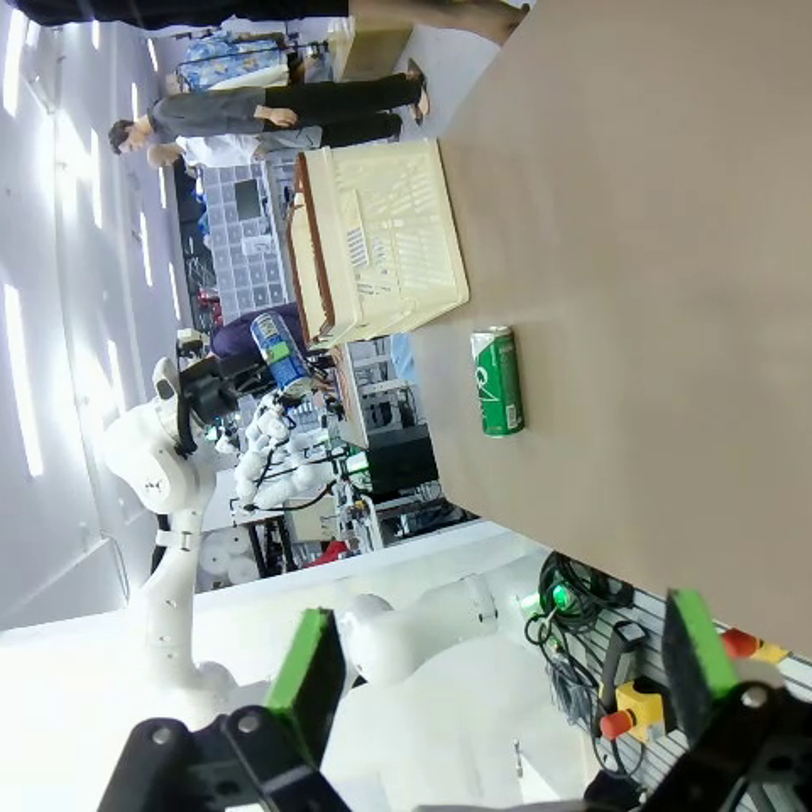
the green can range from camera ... 72.7 centimetres
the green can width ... 5.1 centimetres
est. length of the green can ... 13.1 centimetres
